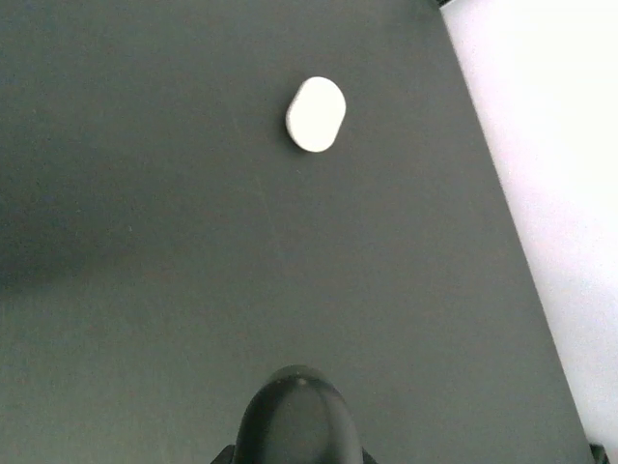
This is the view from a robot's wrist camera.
What's the depth of point (501, 91) in this frame? Tell me briefly.
From the lens, point (501, 91) is about 0.624m away.
What's the depth of point (188, 254) in this frame? Tell me briefly.
From the lens, point (188, 254) is about 0.221m away.
What's the depth of point (262, 92) in this frame? Tell me briefly.
From the lens, point (262, 92) is about 0.297m away.
What's the depth of point (511, 444) in this frame? Tell me briefly.
From the lens, point (511, 444) is about 0.425m away.
